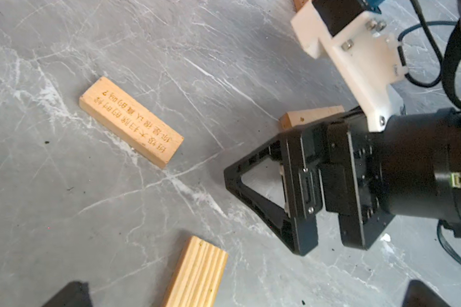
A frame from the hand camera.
Need the engraved bar's length.
Roughly 7.5 cm.

At what distance from the camera does the grooved slab appear?
Roughly 20.8 cm.

Width of the engraved bar please.
Probably around 2.6 cm.

